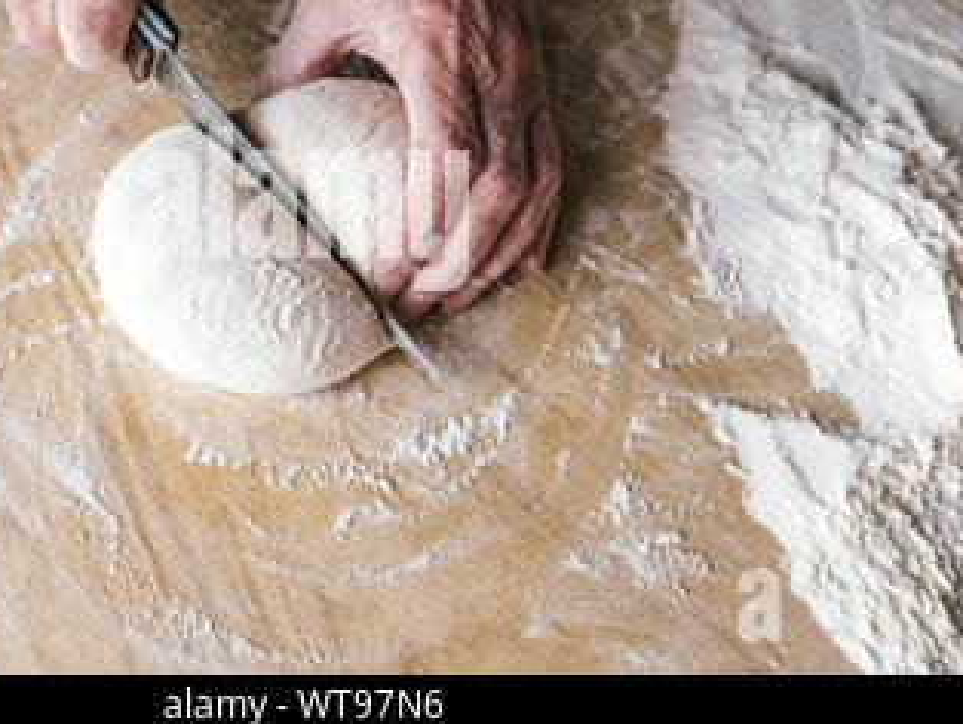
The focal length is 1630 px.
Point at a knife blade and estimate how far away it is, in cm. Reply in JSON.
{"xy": [228, 136], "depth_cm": 59.1}
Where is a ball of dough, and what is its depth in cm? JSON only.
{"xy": [249, 246], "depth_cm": 59.0}
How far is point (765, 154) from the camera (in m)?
0.651
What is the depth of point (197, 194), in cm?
59.4
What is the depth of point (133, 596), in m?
0.558
